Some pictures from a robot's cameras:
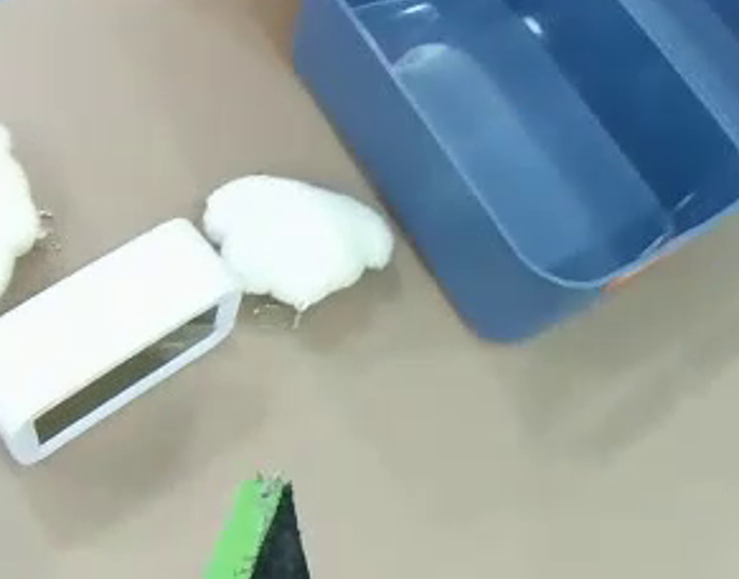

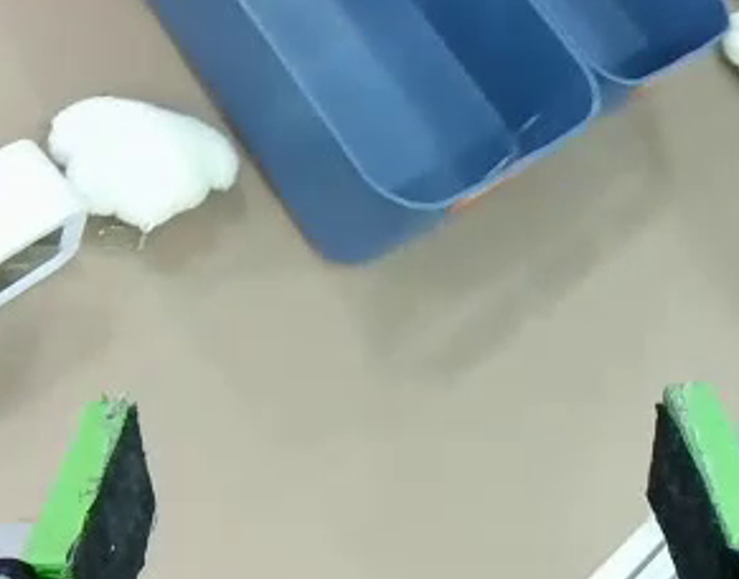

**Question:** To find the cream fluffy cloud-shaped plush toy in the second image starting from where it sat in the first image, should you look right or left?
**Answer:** left

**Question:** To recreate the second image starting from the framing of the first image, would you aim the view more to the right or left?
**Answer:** right

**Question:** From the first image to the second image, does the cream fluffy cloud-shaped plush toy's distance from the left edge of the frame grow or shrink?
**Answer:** shrink

